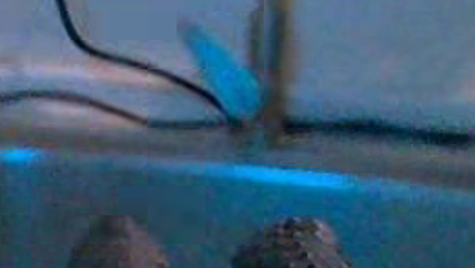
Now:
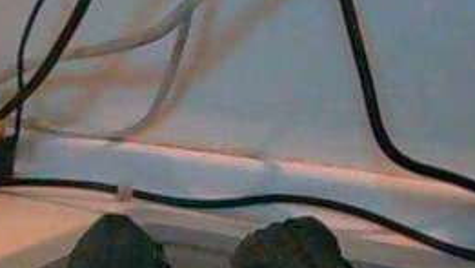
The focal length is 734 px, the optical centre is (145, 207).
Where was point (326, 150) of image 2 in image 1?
[54, 53]
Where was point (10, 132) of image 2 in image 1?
out of view
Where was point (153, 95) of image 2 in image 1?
out of view
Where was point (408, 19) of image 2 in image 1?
out of view
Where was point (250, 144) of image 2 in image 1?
out of view
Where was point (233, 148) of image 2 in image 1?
out of view
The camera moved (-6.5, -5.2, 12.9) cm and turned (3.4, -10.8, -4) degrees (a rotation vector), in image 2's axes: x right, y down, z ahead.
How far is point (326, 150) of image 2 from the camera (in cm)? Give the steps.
In image 1: (54, 53)
Lens distortion: small
Without the rotation = (54, 53) rotated by (-3.4, 10.8, 4) degrees = (202, 98)
Disparity in x = 202 - 326 = -124 px
Pixels from centre = 202 - 145 = 57 px
Depth = (focal length · move right - pixels from centre · move ahead) / disparity = (734 · (-6.5) - 57 · 12.9) / (-124) = (-4771 - 735.3) / (-124) = -5506.3 / (-124) = 44.4 cm
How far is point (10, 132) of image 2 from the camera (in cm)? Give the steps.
In image 1: out of view, so can't triangulate
Estimated depth ≈ 52.8 cm
